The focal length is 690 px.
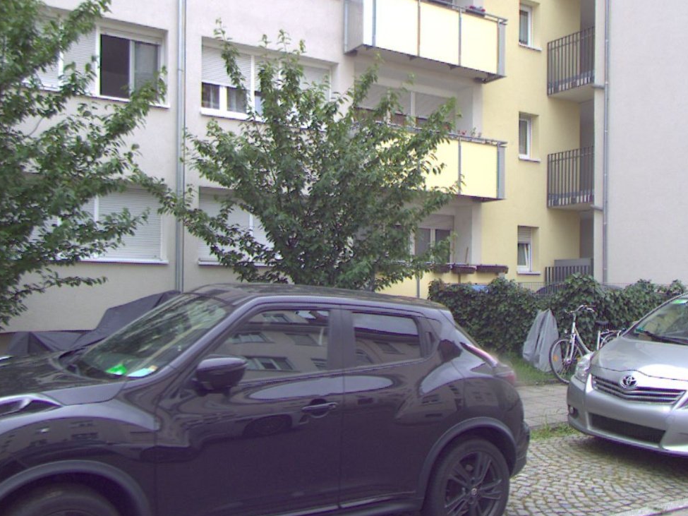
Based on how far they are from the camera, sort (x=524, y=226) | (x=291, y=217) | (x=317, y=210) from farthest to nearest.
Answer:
(x=524, y=226), (x=291, y=217), (x=317, y=210)

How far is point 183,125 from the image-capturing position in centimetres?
1294

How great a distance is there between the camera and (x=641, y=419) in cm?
632

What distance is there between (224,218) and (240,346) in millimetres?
6414

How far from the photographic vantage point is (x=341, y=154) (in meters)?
9.77

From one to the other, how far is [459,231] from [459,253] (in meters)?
0.53

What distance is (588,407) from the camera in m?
6.70

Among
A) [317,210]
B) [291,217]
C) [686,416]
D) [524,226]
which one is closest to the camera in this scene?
[686,416]

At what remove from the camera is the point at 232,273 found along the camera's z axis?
1342 cm

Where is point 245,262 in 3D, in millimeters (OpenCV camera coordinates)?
(-1612, 69, 11222)

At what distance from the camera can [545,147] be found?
18294 mm

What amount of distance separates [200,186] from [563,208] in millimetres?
10044

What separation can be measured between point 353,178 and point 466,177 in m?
4.86

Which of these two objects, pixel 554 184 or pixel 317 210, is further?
pixel 554 184

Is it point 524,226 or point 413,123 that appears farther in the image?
point 524,226

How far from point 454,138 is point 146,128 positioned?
670cm

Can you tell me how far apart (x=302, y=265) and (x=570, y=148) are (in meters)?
9.71

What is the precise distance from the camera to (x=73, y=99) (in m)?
10.1

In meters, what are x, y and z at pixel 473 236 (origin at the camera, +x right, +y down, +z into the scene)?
(3.09, -0.51, 16.88)

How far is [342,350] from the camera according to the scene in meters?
4.12

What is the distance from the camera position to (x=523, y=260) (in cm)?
1823

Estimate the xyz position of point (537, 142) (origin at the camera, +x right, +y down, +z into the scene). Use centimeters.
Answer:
(493, -284, 1817)

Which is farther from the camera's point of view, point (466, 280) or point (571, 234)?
point (571, 234)
